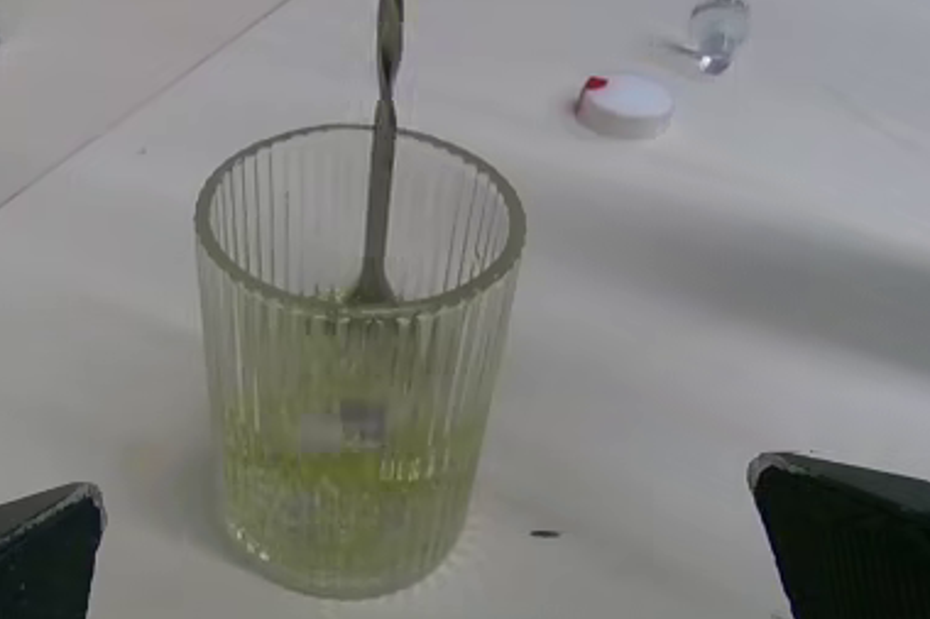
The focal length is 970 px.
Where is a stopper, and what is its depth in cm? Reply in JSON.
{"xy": [715, 20], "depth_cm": 44.1}
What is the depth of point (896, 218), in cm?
36.7
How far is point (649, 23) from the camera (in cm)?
48.0
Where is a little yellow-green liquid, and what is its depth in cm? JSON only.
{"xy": [346, 480], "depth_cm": 22.5}
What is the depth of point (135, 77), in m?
0.426
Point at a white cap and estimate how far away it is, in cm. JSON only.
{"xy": [622, 101], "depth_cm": 40.2}
